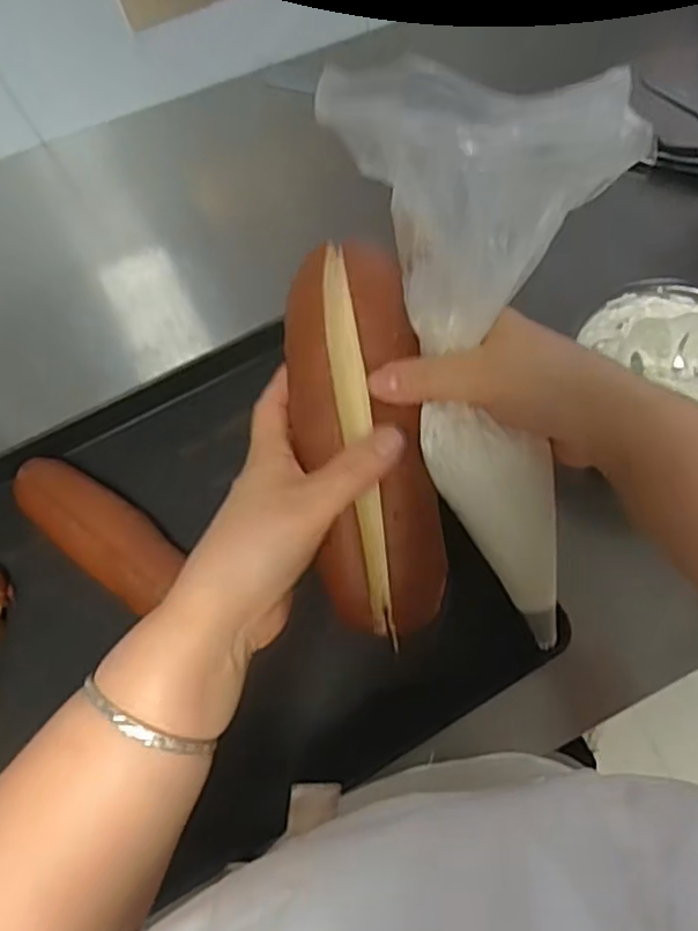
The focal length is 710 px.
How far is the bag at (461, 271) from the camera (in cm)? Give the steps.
Edge pixels: (372, 70), (550, 649)
Physical span ≈ 28.5 cm
Span in pixels = √((550 - 372)² + (649 - 70)²) = 606 px
Depth = focal length × physical span / span in pixels = 710 × 28.5 / 606 = 33.4 cm
